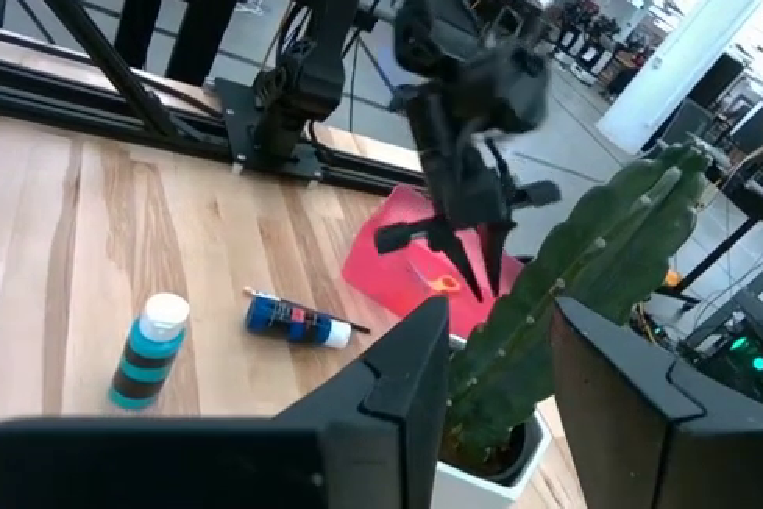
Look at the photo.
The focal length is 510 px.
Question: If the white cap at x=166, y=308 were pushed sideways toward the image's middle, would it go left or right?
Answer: right

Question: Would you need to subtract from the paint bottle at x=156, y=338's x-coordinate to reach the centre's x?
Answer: no

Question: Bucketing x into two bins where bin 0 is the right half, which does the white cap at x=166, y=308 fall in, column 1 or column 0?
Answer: column 1

